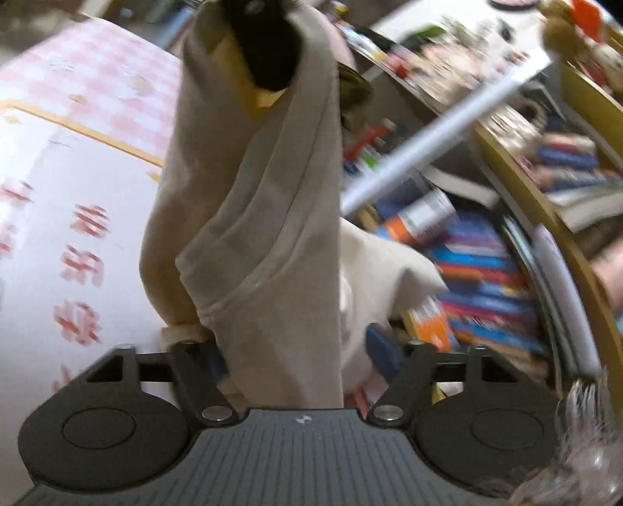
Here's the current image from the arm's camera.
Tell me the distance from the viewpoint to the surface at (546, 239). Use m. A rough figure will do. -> About 0.33 m
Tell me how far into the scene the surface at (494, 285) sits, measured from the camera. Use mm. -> About 402 mm
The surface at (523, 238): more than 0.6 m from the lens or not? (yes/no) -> No
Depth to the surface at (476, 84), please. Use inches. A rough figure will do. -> About 18 in
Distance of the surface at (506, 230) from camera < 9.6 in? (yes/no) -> No
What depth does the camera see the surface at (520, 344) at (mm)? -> About 339 mm
